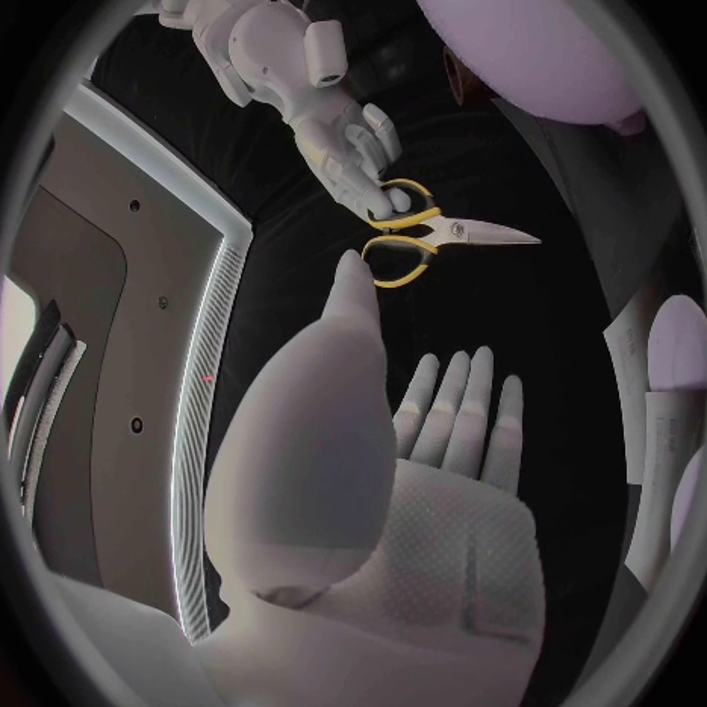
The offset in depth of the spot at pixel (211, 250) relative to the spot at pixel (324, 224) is 9 inches.
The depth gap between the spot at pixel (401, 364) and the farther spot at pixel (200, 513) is 16 inches.
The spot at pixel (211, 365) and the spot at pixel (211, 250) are 26 inches apart.
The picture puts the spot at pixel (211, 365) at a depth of 46 inches.
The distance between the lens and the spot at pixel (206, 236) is 46 inches.
